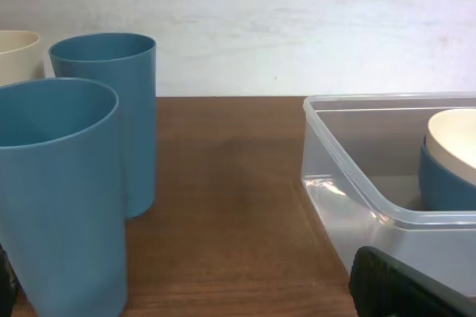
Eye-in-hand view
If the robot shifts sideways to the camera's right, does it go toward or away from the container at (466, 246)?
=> toward
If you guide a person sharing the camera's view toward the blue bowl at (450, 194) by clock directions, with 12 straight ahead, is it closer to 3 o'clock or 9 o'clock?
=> 3 o'clock
